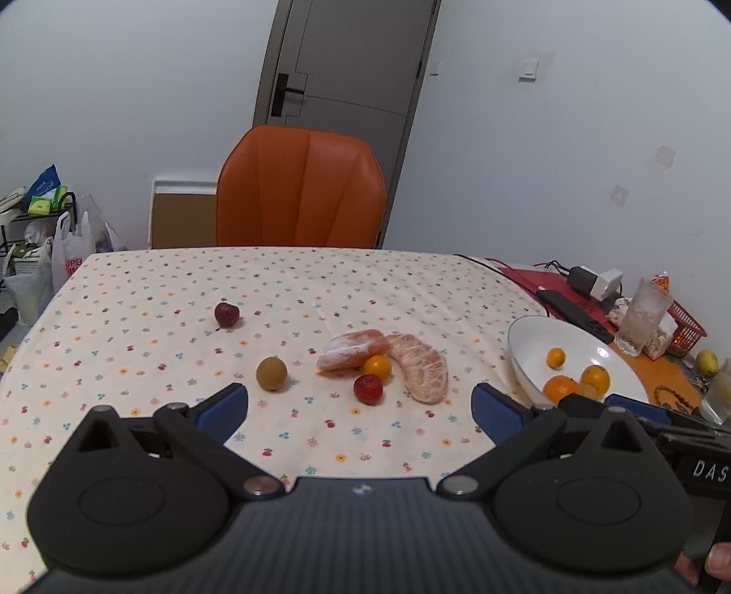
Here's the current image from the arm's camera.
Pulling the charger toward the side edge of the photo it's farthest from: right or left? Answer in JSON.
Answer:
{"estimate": "left"}
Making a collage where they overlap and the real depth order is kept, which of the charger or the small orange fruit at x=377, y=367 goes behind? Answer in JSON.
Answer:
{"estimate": "the charger"}
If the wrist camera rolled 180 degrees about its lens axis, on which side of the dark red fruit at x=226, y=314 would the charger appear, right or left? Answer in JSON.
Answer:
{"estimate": "left"}
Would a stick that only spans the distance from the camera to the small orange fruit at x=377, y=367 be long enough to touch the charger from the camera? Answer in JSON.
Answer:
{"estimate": "no"}
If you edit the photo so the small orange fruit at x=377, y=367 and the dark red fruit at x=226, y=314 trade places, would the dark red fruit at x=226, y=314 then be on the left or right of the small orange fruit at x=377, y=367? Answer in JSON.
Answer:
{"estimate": "right"}
